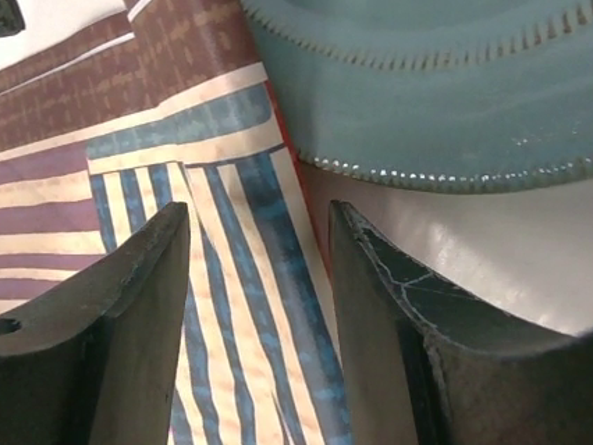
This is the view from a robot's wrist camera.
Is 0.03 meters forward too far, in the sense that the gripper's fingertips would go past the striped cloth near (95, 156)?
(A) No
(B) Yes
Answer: A
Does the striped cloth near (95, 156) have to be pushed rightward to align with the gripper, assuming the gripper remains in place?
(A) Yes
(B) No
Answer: A
